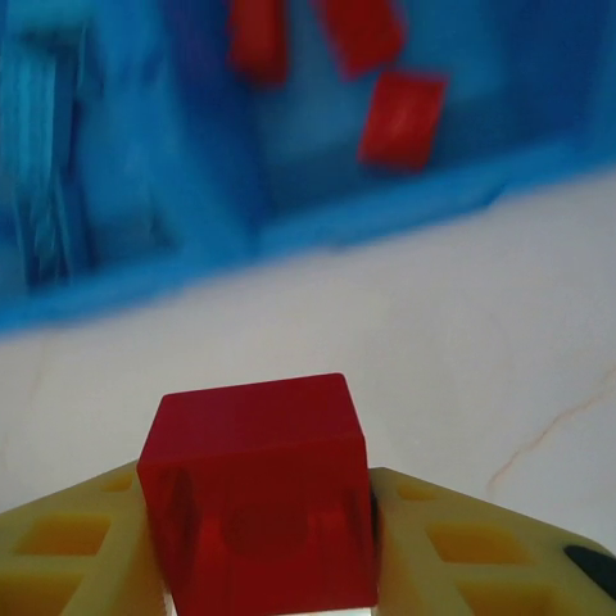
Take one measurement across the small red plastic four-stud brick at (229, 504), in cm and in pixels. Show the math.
Real span ≈ 3.2 cm
Edges: (149, 514), (369, 488)
Apparent span = √((369 - 149)² + (514 - 488)²) = 222 px
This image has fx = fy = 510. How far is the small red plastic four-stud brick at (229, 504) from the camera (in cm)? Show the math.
Distance = focal length × real span / apparent span = 510 × 3.2 / 222 = 7.4 cm
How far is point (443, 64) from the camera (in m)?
0.25
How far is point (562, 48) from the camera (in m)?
0.18
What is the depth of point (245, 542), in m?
0.08
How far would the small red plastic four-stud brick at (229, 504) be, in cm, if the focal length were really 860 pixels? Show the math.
Distance = focal length × real span / apparent span = 860 × 3.2 / 222 = 12.4 cm
